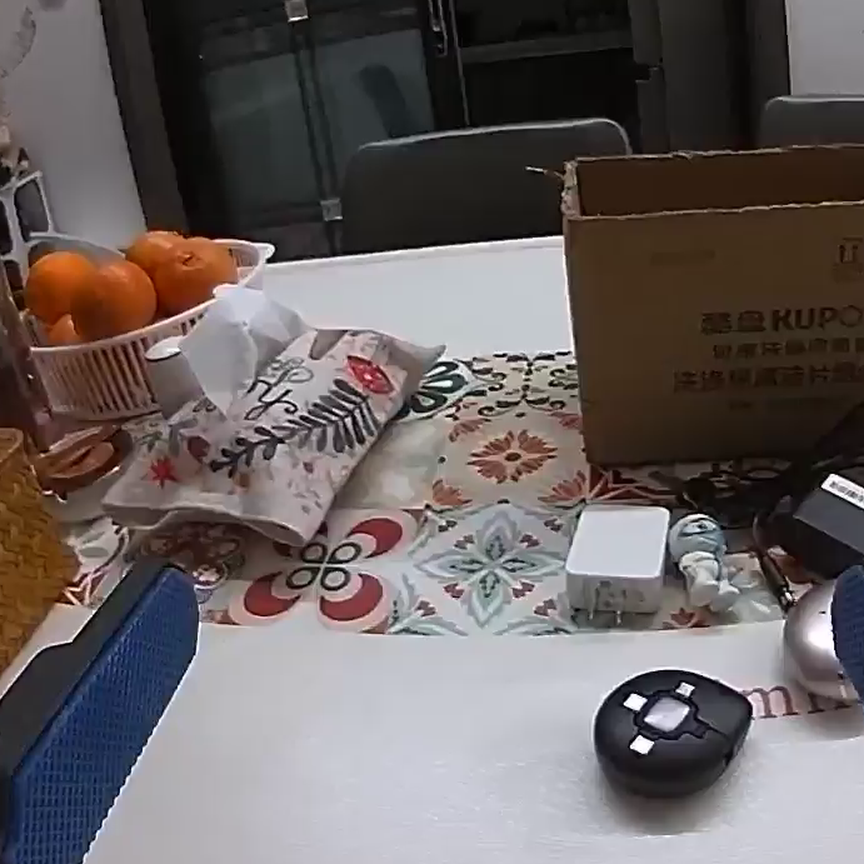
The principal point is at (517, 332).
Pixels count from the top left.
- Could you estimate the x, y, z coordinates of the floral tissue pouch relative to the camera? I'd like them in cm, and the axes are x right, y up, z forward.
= (-13.3, -4.9, 40.9)
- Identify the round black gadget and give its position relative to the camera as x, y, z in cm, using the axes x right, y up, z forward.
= (5.6, -13.7, 24.6)
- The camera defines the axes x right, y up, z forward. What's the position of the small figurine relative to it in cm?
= (8.8, -9.8, 33.4)
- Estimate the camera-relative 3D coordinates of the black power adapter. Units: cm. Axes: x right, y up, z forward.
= (15.5, -8.2, 32.6)
